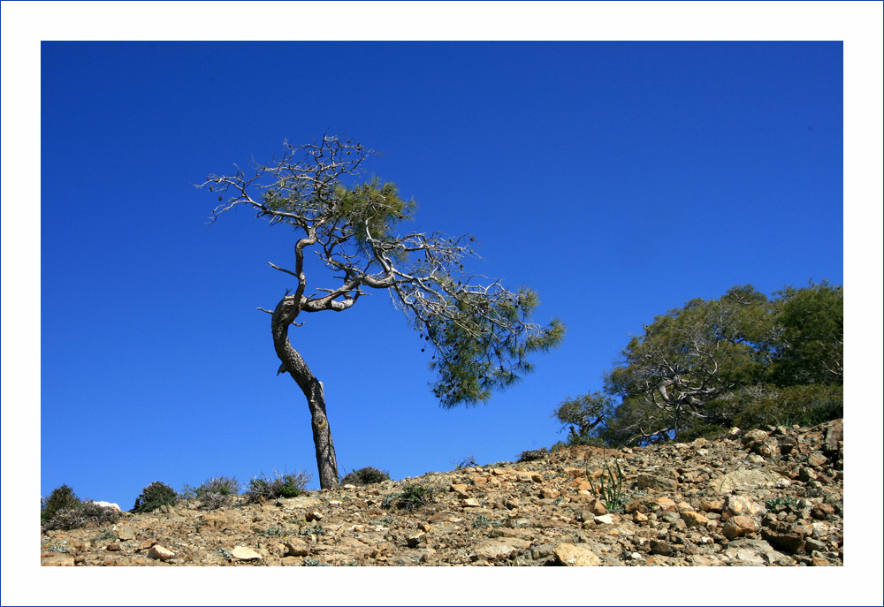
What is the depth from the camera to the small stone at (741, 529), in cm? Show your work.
Edges: (723, 534), (759, 523)
Real size parallel to the image plane ≈ 42.2 cm
Size in the image = sqrt((759 - 723)^2 + (534 - 523)^2) = 38 px
Focal length ≈ 730 px
Distance from the camera = focal length * real size / size in the image = 730 * 42.2 / 38 = 810.7 cm
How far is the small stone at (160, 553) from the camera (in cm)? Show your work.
Edges: (149, 549), (174, 557)
Real size parallel to the image plane ≈ 30.2 cm
Size in the image = sqrt((174 - 149)^2 + (557 - 549)^2) = 26 px
Distance from the camera = focal length * real size / size in the image = 730 * 30.2 / 26 = 847.9 cm
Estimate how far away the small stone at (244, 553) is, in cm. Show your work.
Edges: (230, 552), (261, 554)
Real size parallel to the image plane ≈ 35.2 cm
Size in the image = sqrt((261 - 230)^2 + (554 - 552)^2) = 31 px
Distance from the camera = focal length * real size / size in the image = 730 * 35.2 / 31 = 828.9 cm
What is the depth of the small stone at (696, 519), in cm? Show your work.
Edges: (681, 517), (709, 520)
Real size parallel to the image plane ≈ 32.3 cm
Size in the image = sqrt((709 - 681)^2 + (520 - 517)^2) = 28 px
Distance from the camera = focal length * real size / size in the image = 730 * 32.3 / 28 = 842.1 cm
